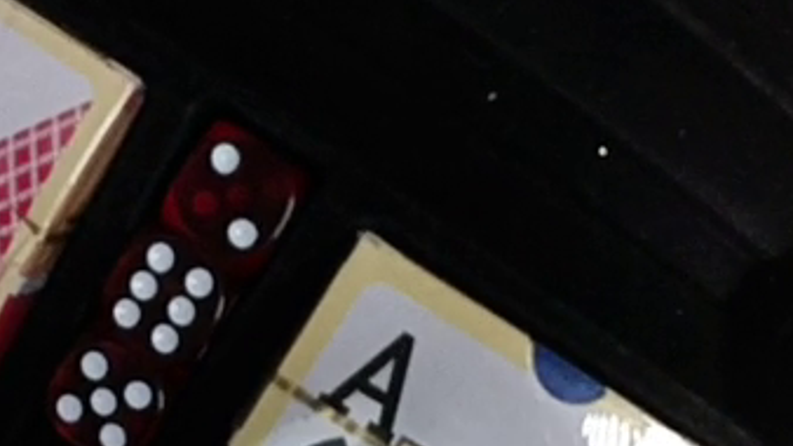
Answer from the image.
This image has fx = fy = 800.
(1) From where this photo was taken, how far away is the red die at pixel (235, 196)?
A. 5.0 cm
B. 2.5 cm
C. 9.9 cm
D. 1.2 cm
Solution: C
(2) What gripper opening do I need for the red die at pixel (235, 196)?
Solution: 1.5 cm.
